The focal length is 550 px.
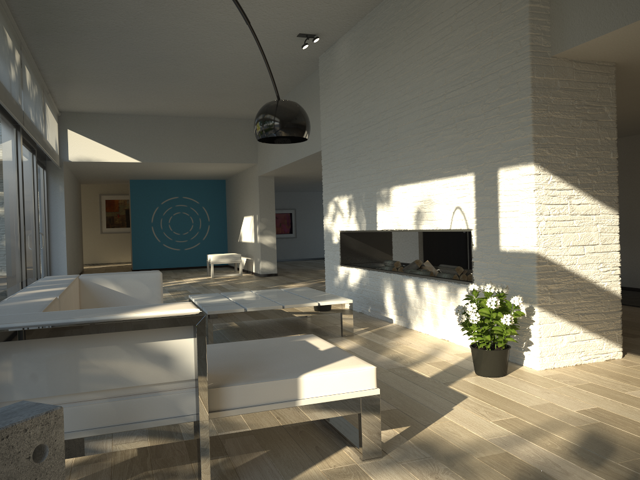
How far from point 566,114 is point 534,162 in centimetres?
41

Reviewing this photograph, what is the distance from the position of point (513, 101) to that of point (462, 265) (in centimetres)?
587

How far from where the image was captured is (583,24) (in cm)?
322

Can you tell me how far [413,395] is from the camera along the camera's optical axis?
9.89 ft

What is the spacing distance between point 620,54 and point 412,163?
1799 millimetres

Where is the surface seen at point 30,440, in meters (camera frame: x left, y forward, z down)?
(0.72, 1.38, 0.52)

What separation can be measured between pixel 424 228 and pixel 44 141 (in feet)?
18.3

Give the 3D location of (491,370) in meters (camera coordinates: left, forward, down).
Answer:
(-1.02, 3.30, 0.82)

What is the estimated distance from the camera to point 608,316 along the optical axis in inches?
143

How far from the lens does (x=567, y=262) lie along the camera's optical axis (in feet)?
11.5

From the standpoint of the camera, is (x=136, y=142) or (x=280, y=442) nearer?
(x=280, y=442)

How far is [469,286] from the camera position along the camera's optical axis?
342 cm

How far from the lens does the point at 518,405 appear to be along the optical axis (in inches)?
110

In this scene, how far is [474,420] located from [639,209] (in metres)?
5.44

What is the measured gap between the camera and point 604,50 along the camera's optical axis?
133 inches

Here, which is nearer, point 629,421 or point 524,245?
point 629,421

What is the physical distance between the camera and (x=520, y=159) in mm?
3523

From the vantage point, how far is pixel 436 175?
4.46 meters

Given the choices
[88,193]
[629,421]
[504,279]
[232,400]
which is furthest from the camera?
[88,193]

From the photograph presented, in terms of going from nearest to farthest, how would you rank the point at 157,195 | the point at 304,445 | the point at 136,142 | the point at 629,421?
the point at 304,445
the point at 629,421
the point at 136,142
the point at 157,195

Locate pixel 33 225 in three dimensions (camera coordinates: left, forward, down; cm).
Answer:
(385, 744, -9)

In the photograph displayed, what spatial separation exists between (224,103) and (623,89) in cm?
640

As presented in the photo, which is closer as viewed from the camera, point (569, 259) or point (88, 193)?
point (569, 259)
